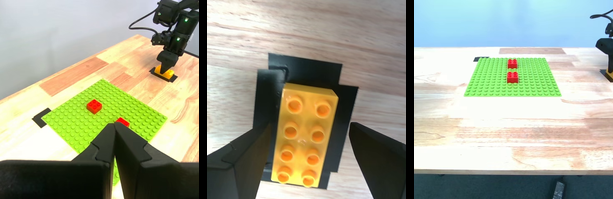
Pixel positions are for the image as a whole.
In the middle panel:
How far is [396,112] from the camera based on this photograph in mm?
124

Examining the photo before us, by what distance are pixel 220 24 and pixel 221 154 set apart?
3.29 inches

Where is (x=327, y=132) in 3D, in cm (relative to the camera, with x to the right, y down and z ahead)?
(1.3, 2.0, 10.3)

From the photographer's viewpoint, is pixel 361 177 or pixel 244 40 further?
pixel 361 177

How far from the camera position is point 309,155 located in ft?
0.337

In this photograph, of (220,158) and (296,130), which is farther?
(296,130)

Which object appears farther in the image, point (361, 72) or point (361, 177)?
point (361, 177)

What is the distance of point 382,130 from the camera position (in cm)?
12.7

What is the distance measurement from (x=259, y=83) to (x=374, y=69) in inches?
3.06

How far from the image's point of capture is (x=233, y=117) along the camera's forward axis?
12.1cm

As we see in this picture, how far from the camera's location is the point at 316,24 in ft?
0.346

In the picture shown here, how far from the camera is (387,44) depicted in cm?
11.1

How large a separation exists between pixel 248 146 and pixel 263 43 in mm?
68

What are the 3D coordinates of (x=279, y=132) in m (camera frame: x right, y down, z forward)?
(-0.016, 0.020, 0.101)

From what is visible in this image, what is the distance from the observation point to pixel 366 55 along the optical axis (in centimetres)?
11.2

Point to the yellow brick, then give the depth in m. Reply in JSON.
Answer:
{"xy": [304, 135], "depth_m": 0.102}

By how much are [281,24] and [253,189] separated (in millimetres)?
94

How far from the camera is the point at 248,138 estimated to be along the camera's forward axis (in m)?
0.076
